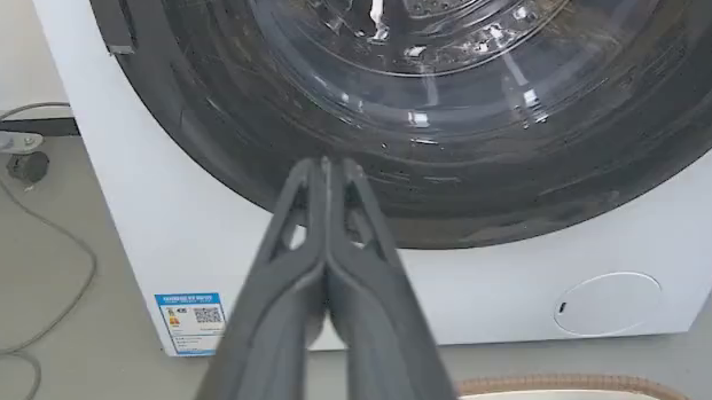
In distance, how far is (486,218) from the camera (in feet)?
1.543

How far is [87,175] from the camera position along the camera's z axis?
0.984 m

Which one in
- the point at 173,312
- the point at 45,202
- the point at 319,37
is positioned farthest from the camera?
the point at 45,202

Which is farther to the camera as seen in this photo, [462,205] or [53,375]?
[53,375]

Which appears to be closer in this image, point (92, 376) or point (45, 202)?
point (92, 376)

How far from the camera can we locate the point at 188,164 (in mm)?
478

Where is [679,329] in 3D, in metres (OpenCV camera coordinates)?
(0.370, 0.149, 0.667)

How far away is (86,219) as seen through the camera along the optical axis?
0.902 m

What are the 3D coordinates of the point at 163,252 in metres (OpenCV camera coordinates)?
(-0.190, 0.052, 0.550)

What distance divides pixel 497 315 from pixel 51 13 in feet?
1.699

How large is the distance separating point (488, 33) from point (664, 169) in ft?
0.570

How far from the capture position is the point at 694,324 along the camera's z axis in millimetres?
711

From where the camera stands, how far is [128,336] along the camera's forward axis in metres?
0.732

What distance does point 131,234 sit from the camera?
0.533 metres

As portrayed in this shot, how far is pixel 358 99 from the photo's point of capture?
1.555ft

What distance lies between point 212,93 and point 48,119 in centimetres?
78.5

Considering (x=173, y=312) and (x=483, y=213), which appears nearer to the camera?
(x=483, y=213)

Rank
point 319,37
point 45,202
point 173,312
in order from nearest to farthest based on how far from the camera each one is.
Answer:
1. point 319,37
2. point 173,312
3. point 45,202

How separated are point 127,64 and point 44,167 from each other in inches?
28.84

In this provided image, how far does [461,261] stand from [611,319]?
206mm

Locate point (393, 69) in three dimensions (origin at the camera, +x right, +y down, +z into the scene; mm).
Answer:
(31, -111, 472)

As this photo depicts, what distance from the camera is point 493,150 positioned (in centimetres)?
45.3

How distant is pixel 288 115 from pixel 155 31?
117 mm
